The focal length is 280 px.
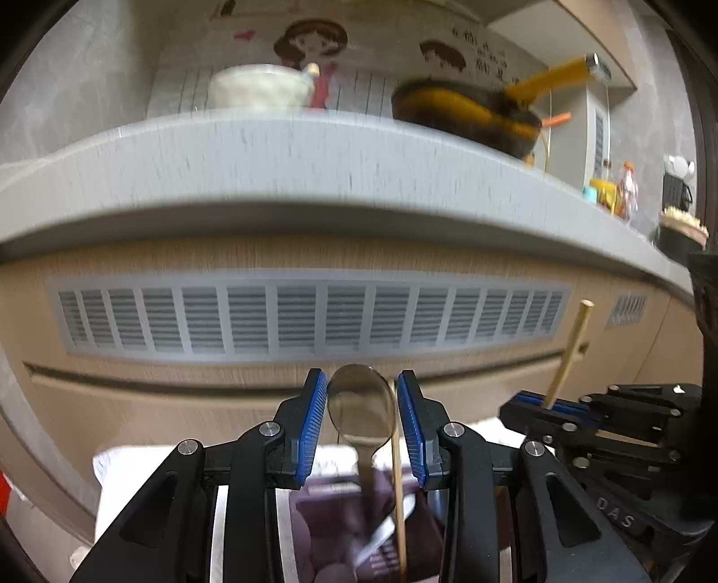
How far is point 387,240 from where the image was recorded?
0.195 m

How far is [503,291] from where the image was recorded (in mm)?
242

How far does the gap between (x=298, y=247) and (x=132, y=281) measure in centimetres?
13.3

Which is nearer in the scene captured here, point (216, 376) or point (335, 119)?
point (335, 119)

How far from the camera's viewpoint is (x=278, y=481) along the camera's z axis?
0.065m

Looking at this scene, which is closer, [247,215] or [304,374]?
[247,215]

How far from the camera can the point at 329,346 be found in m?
0.218

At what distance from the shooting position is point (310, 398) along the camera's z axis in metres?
0.096

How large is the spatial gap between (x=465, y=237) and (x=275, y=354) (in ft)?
0.588

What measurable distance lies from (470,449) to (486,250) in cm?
19.3

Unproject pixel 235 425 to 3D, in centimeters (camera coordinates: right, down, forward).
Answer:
(-12.4, 12.2, 23.6)

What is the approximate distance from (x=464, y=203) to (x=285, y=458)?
176mm

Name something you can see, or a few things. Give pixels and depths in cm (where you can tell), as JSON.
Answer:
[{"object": "white cloth", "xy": [116, 476]}, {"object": "grey countertop", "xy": [313, 156], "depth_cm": 13.5}, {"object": "yellow-handled pan", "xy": [471, 113], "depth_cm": 32.2}, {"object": "wooden chopstick", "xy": [397, 485]}, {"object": "dark purple holder", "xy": [340, 534], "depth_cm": 13.6}, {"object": "white bowl", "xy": [255, 87], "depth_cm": 17.2}]

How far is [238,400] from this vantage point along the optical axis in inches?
8.96

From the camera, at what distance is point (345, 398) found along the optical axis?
123 millimetres

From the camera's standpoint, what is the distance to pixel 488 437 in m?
0.315

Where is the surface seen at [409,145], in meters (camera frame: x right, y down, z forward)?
(0.030, -0.094, 0.144)

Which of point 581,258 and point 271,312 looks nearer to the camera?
point 271,312
